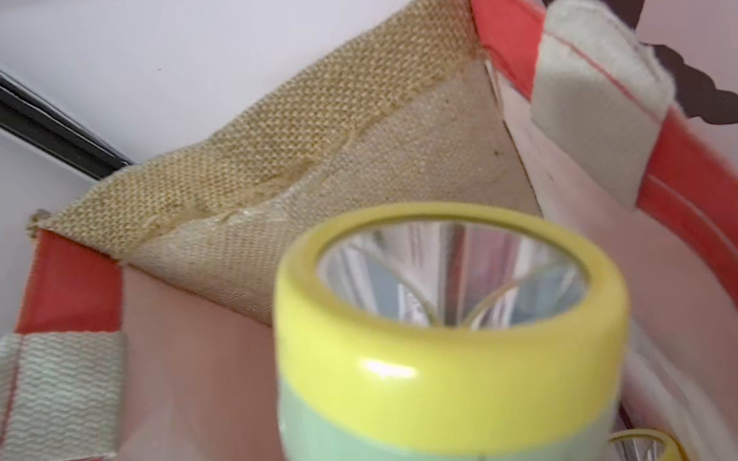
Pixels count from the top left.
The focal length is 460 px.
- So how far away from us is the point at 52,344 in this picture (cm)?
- 18 cm
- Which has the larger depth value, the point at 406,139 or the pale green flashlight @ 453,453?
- The point at 406,139
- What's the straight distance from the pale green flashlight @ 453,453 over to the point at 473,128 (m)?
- 0.14 m
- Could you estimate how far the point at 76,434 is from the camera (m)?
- 0.17 m
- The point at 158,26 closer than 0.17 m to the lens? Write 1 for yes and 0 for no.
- 0
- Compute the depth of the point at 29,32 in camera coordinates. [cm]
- 44 cm
